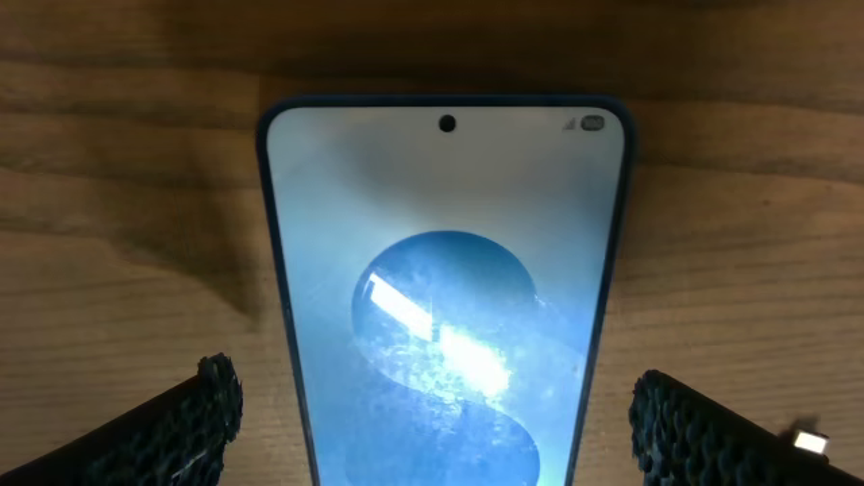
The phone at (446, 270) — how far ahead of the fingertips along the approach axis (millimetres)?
14 mm
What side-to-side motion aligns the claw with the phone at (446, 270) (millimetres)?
Right 3 mm
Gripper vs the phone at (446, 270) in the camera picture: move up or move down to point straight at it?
Up
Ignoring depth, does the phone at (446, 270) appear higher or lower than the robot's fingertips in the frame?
Higher
